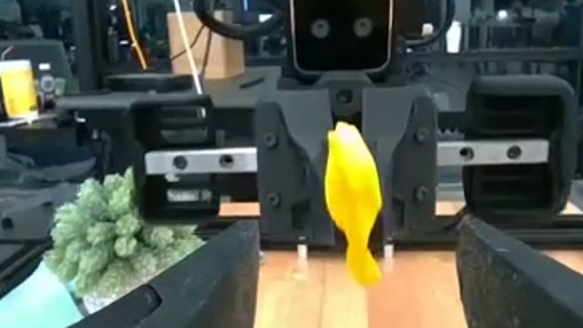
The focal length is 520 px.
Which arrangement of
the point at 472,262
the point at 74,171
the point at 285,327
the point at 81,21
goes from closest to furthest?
the point at 472,262, the point at 285,327, the point at 81,21, the point at 74,171

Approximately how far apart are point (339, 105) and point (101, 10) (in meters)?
1.02

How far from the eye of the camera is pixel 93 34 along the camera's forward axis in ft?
3.54

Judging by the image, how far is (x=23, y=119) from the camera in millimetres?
1950

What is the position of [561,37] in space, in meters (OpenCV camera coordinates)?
(1.740, -0.813, 3.245)

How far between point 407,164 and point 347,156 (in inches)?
3.03

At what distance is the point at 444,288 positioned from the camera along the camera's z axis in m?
0.56

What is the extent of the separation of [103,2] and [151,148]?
39.05 inches

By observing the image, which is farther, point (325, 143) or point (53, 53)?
point (53, 53)

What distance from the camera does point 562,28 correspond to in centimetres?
322.6

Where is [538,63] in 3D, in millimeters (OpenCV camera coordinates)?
(1615, -655, 3298)

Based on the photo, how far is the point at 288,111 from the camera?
207 mm

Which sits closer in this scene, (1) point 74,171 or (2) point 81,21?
(2) point 81,21

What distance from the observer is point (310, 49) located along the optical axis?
0.776 feet

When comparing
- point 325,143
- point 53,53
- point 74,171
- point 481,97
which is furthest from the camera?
point 74,171

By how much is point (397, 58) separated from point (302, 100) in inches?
2.33

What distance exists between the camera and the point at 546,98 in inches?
8.69

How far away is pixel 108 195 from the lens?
50.7 centimetres

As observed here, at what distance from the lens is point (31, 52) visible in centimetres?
259.5

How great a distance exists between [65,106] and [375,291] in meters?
0.78

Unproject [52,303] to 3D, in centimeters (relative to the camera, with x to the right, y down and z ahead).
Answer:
(-24.2, 14.1, 53.8)

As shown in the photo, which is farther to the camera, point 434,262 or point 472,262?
point 434,262
